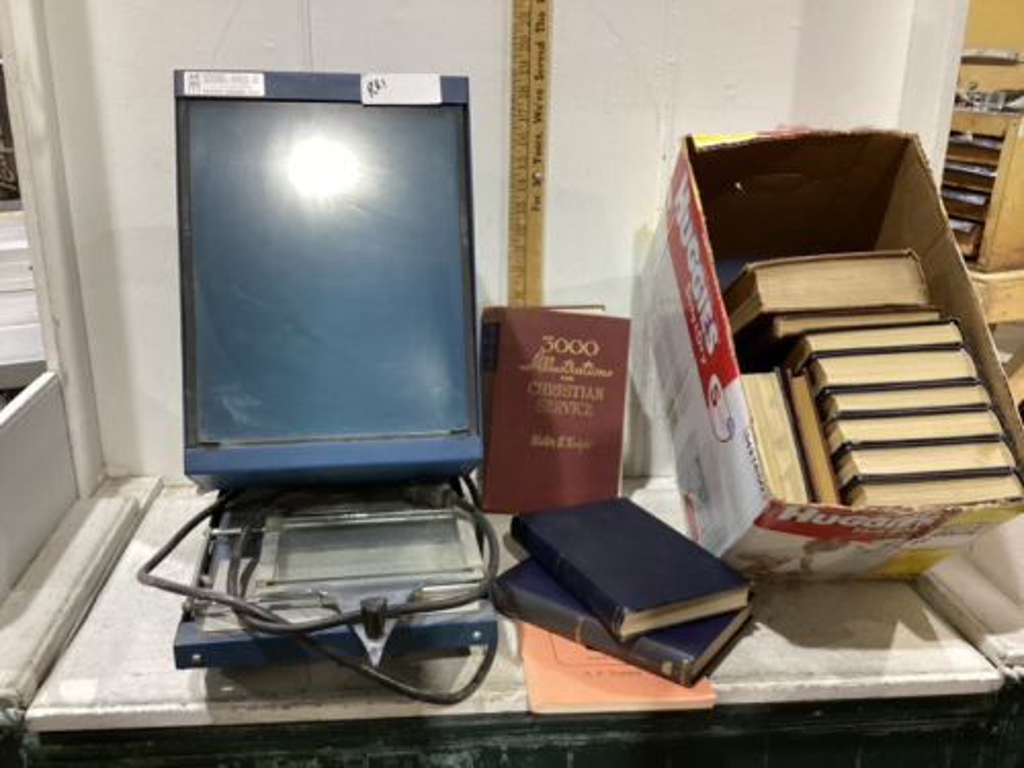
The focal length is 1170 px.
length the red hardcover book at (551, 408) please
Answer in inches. around 9.2 inches
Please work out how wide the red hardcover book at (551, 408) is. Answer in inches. around 6.6 inches
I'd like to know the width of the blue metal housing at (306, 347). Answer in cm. around 29.1 centimetres
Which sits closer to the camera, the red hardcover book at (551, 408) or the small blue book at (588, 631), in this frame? the small blue book
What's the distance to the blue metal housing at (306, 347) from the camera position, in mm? around 1158 millimetres
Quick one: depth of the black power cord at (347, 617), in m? around 1.033 metres
